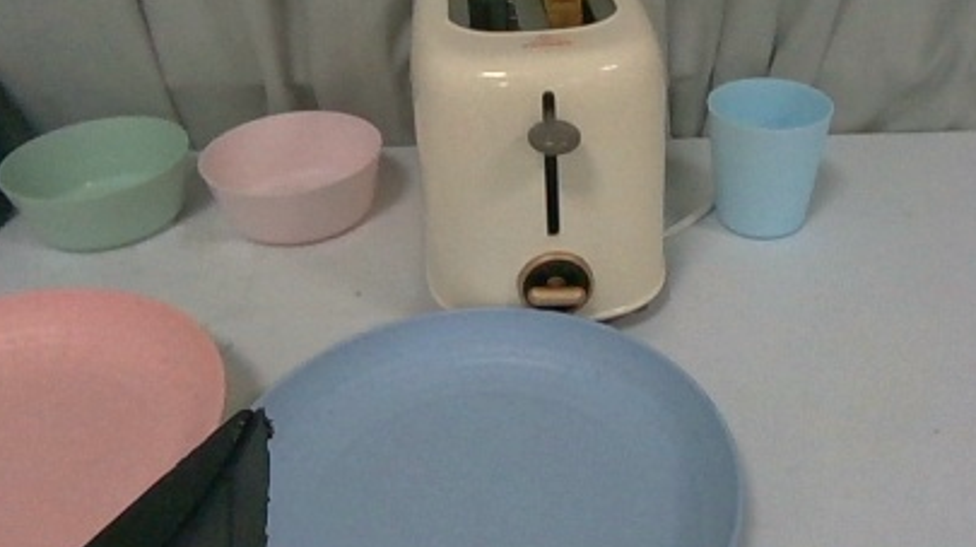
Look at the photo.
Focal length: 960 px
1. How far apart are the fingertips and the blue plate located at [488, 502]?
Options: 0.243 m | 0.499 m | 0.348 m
0.348 m
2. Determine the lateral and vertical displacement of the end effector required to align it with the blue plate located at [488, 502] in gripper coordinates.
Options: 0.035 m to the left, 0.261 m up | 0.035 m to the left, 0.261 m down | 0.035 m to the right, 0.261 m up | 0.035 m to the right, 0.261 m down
0.035 m to the left, 0.261 m down
